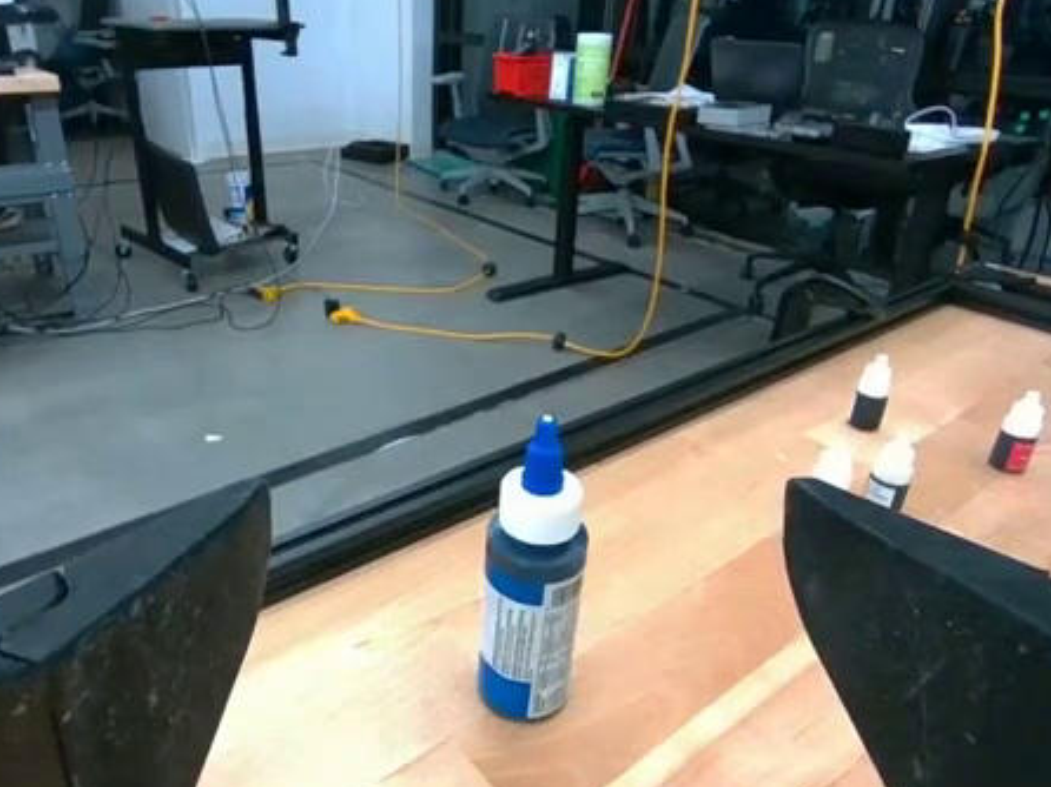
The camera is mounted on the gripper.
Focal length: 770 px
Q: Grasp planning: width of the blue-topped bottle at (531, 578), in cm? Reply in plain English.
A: Width-wise, the blue-topped bottle at (531, 578) comes in at 3.2cm.
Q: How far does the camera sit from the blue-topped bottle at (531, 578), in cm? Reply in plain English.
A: The blue-topped bottle at (531, 578) appears at a camera distance of 24.8cm.
